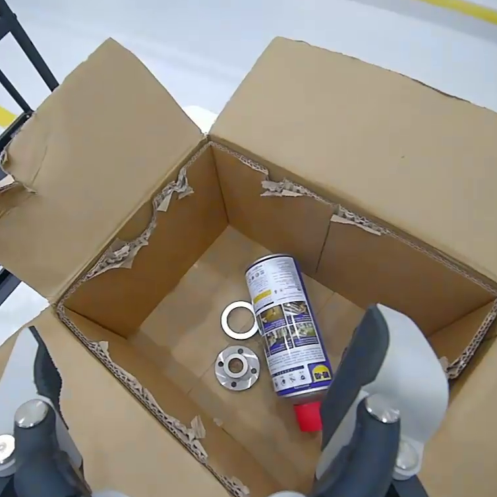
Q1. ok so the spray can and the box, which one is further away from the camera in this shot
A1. The spray can.

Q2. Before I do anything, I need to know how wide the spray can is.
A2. 6.2 cm.

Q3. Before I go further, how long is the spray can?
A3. 19.1 cm.

